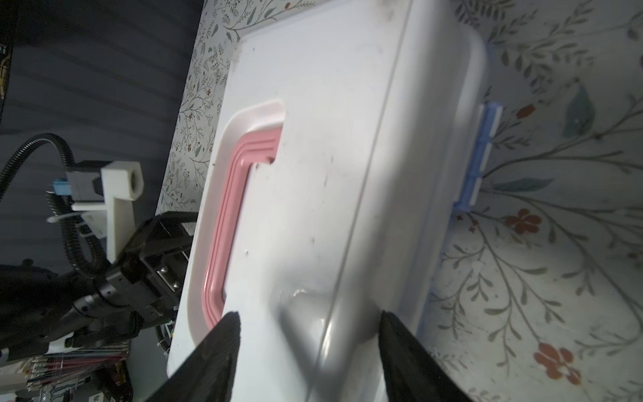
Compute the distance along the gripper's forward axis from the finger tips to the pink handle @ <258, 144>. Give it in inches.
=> 3 in
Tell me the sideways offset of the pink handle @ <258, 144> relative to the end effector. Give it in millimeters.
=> left by 29 mm
